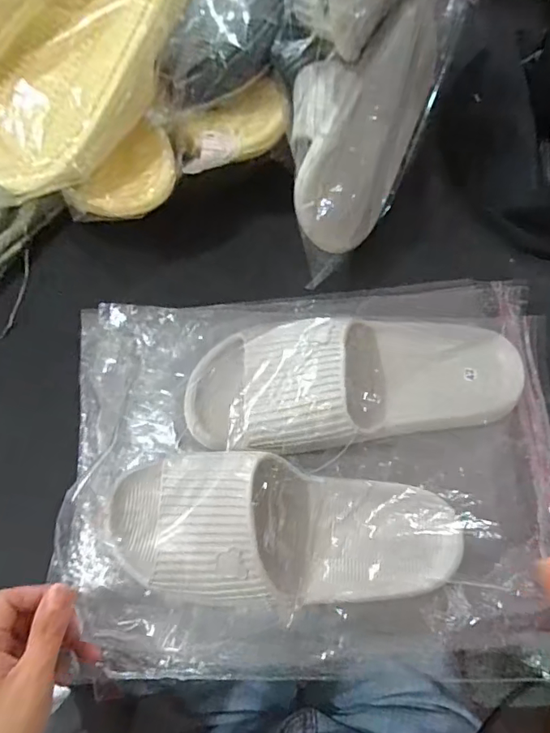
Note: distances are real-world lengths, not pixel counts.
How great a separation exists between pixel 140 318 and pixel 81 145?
132 millimetres

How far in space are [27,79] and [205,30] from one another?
139 millimetres

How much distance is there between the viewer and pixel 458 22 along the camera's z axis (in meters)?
0.503

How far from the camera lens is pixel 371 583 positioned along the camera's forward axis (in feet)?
1.078

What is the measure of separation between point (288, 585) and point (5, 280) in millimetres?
372

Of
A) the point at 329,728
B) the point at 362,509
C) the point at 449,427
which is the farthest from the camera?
the point at 329,728

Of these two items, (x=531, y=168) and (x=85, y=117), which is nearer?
(x=85, y=117)

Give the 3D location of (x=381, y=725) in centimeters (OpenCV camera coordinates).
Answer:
(10.7, 36.1, 43.5)

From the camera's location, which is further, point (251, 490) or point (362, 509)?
point (362, 509)

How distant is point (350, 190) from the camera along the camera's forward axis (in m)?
0.408

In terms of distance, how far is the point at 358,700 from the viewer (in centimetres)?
47.5

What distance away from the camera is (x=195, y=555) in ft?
1.044

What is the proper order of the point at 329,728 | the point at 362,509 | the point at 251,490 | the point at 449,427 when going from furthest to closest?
the point at 329,728
the point at 449,427
the point at 362,509
the point at 251,490

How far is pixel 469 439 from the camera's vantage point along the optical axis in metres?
0.391

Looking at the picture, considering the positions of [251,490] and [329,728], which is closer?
[251,490]

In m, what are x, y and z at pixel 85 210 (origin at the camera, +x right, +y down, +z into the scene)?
(-0.148, -0.119, 0.423)

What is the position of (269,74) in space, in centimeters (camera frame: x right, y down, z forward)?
(-0.1, -24.1, 45.4)

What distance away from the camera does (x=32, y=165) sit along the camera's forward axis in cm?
41.2

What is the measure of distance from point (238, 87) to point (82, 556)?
0.395m

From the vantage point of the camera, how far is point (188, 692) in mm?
480

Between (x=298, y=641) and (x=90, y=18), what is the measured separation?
19.06 inches

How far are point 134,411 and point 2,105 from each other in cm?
25.1

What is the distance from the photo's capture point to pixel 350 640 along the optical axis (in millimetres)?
330
